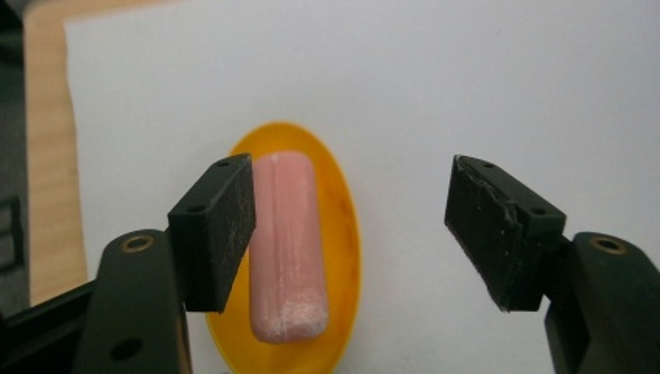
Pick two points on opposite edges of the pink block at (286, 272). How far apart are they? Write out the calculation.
True size ≈ 7.2 cm
Edges: (280, 153), (290, 340)
Apparent size = √((290 − 280)² + (340 − 153)²) = 187 px
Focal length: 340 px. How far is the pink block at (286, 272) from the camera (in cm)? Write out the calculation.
Distance from the camera = focal length × true size ÷ apparent size = 340 × 7.2 ÷ 187 = 13.1 cm
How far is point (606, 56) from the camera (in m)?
0.298
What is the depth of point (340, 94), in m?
0.262
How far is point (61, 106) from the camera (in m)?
0.250
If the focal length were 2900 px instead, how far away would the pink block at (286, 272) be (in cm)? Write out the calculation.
Distance from the camera = focal length × true size ÷ apparent size = 2900 × 7.2 ÷ 187 = 111.7 cm
